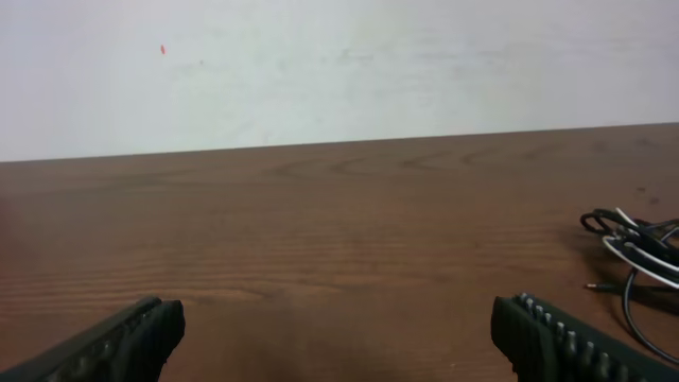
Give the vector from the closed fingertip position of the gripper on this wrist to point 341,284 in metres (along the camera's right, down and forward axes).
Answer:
(0.000, 0.055, 0.237)

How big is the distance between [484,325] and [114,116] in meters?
0.609

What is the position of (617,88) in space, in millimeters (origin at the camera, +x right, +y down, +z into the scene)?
(498, -189, 616)

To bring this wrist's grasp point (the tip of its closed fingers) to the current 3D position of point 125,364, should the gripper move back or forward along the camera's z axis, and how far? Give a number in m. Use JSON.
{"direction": "back", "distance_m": 0.021}

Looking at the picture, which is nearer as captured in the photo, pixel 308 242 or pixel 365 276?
pixel 365 276

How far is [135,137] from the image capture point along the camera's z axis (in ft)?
1.894

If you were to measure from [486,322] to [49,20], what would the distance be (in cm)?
67.8

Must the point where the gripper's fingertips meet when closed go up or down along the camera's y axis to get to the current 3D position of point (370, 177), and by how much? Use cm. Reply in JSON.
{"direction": "up", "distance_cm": 5.6}

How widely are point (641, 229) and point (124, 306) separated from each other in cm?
46.0

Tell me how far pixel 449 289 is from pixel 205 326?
0.221m

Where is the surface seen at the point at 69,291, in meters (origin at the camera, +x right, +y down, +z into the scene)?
(-0.271, 0.097, 0.337)

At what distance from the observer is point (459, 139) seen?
0.622 meters

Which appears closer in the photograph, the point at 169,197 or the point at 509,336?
the point at 509,336

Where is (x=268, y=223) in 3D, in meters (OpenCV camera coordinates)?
(-0.090, 0.037, 0.424)

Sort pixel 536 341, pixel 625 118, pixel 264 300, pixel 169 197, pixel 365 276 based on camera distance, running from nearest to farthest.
pixel 536 341, pixel 264 300, pixel 365 276, pixel 169 197, pixel 625 118

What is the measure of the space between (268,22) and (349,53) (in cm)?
13.0

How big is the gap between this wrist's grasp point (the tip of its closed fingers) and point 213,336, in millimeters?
236

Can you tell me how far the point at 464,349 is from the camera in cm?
26.7

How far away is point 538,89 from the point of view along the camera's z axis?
1.978ft

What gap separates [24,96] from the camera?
531 millimetres

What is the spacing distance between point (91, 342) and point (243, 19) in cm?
53.6

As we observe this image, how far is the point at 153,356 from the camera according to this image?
85mm

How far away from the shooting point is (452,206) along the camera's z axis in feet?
1.443

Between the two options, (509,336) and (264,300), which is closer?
(509,336)

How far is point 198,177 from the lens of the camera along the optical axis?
1.758 ft

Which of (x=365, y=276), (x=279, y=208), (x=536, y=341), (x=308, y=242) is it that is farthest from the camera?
(x=279, y=208)

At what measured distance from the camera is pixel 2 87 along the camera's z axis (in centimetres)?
52.3
